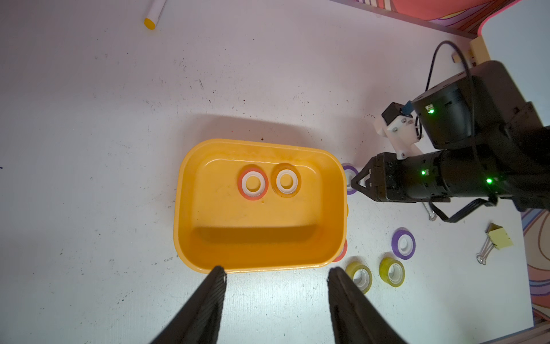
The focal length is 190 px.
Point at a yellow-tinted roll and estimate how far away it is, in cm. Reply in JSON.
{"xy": [392, 270], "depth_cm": 37.2}
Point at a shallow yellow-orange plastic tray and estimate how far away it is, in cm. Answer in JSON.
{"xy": [276, 232], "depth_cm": 33.4}
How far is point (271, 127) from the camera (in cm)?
34.9
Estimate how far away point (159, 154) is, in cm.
29.8
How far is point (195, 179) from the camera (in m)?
0.302
